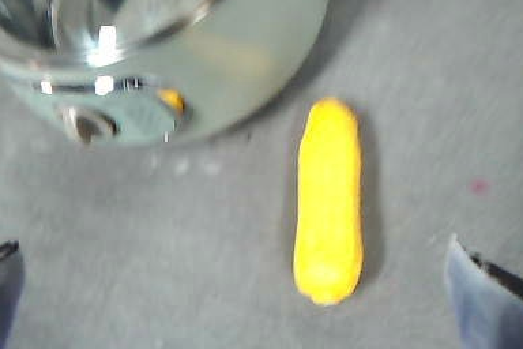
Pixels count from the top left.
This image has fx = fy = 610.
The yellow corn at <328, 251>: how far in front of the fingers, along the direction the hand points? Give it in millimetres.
205
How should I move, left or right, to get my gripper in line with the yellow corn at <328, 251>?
right
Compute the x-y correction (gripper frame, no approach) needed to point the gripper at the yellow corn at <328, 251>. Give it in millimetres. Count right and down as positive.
47, 118
